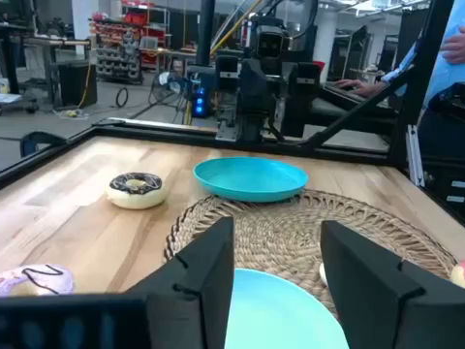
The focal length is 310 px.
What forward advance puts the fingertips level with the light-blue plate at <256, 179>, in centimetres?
36.9
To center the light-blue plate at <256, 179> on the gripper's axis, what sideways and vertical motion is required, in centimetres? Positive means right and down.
(-0.8, 11.7)
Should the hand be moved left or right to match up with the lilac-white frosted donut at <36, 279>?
left
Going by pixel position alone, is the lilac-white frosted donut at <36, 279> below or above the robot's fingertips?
below
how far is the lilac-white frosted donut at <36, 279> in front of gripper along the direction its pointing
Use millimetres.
112
